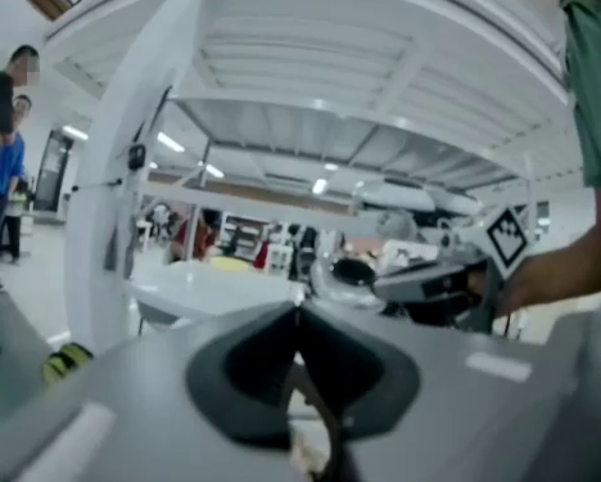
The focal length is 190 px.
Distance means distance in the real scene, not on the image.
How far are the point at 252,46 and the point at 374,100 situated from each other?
4.515 feet

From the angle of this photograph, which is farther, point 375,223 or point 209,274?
point 209,274

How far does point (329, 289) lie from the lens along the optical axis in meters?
0.719

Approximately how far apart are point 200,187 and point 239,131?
46.8cm

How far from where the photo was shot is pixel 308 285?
0.837 meters

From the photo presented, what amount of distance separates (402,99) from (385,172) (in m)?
1.177

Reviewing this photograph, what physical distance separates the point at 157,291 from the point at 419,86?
2.495m

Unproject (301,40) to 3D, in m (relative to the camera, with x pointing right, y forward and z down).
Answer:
(0.019, 1.055, -1.603)

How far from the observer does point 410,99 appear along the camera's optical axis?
1538 millimetres

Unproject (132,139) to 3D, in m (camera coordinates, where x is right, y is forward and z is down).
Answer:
(-0.691, 0.561, -0.387)

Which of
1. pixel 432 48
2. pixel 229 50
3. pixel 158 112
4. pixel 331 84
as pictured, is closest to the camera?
pixel 158 112

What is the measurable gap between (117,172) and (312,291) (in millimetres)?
912

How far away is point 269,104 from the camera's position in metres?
0.601

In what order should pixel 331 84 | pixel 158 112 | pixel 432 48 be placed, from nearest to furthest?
pixel 158 112 < pixel 432 48 < pixel 331 84

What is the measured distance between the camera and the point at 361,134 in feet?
2.510

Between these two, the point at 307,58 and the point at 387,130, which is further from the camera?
the point at 307,58

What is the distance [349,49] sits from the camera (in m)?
1.086

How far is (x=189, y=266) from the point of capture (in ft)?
3.569

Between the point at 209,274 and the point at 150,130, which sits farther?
the point at 209,274

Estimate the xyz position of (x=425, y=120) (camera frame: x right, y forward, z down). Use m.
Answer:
(1.533, 1.797, -1.384)

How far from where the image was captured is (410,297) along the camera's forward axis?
208mm

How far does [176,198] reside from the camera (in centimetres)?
60.6

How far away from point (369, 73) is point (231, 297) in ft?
6.770
